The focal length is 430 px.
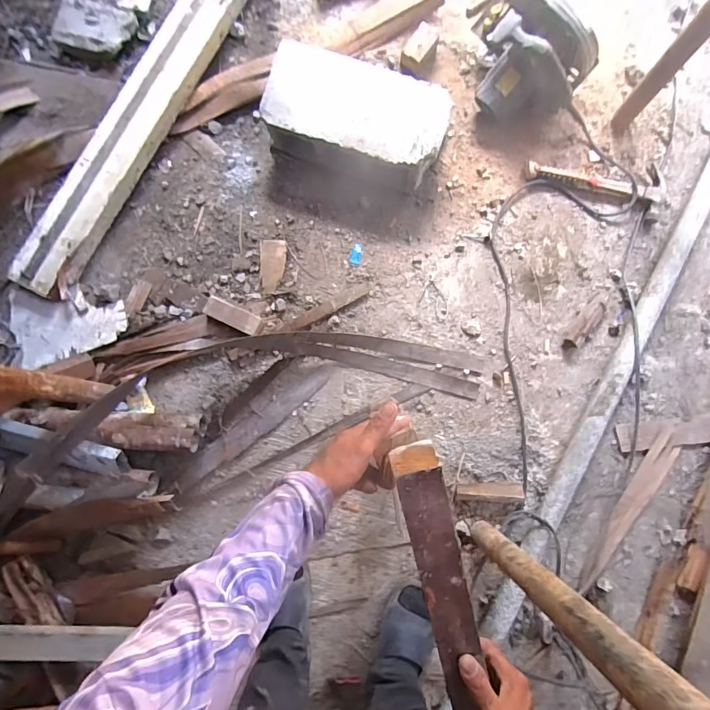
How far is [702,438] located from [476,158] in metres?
0.783

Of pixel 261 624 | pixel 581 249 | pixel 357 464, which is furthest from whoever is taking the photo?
pixel 581 249

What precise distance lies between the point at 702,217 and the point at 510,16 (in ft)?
1.967

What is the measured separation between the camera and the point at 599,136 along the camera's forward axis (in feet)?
3.337

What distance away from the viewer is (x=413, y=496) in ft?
1.305

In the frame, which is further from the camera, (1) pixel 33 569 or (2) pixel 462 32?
(2) pixel 462 32

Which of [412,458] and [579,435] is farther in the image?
[579,435]

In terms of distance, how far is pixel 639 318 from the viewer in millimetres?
922

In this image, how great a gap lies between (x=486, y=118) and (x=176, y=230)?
773 millimetres

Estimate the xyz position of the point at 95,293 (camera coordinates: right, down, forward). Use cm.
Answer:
(-58.6, -13.9, 97.9)

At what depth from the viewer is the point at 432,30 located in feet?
3.301

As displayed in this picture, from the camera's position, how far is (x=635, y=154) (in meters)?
1.006

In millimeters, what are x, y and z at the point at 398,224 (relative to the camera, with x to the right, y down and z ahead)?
(99, -302, 1001)

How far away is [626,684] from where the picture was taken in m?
0.382

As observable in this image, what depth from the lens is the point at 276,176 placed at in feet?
3.389

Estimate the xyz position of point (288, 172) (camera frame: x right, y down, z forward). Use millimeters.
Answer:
(-159, -433, 1031)

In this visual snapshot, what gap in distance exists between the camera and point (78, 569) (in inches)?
34.89

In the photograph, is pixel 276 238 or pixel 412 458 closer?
pixel 412 458

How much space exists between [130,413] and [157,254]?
367 millimetres

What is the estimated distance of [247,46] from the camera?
3.512ft

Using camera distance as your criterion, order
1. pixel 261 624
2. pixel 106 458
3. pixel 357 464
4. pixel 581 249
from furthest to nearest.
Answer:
pixel 581 249 > pixel 106 458 > pixel 357 464 > pixel 261 624

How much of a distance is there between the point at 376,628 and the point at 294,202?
94.5 centimetres

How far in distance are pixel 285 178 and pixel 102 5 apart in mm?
615
